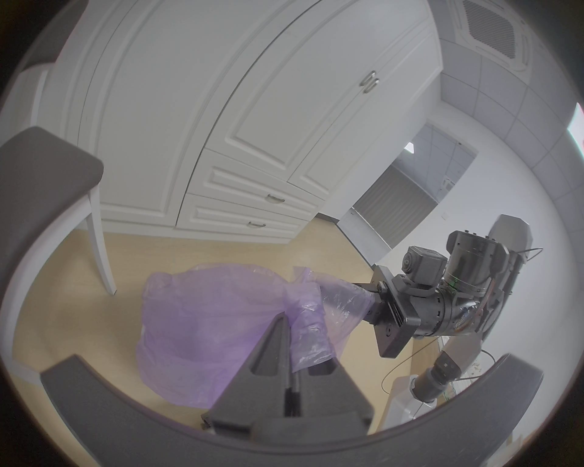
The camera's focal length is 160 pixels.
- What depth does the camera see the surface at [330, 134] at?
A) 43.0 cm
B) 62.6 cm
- B)
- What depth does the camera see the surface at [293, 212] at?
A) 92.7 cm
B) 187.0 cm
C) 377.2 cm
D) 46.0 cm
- A)
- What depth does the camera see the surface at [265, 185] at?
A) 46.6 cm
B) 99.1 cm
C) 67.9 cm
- C)
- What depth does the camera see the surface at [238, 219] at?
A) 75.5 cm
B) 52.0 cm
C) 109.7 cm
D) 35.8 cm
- A)
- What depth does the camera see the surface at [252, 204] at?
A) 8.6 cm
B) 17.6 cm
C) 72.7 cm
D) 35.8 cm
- C)
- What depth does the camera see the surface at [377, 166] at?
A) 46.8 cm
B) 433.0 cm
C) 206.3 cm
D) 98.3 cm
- C)
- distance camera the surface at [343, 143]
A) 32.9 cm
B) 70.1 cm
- B)
